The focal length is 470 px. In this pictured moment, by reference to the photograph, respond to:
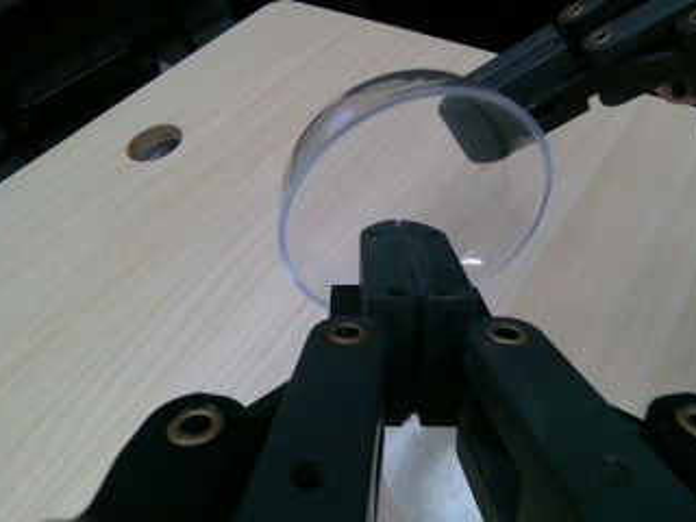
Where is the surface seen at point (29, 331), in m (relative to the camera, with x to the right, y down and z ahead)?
(-0.208, 0.046, 0.316)

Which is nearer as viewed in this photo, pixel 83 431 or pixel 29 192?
pixel 83 431

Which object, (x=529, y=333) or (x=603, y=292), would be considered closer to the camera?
(x=529, y=333)

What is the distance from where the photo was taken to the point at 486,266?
15.6 centimetres

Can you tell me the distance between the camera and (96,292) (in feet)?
1.07

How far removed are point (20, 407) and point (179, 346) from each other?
96 millimetres

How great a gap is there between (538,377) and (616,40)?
112mm

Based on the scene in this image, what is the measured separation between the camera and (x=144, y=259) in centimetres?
33.9

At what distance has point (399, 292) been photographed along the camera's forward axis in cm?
8.7

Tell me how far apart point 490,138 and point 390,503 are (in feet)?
0.57

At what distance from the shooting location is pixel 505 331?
76 mm

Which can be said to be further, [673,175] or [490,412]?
[673,175]

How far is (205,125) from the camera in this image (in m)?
0.42

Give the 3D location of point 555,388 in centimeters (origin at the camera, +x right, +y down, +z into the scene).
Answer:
(2.7, 1.7, 6.0)

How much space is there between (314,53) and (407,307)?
447 mm

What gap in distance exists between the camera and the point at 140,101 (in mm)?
463

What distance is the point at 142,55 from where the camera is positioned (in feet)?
3.35
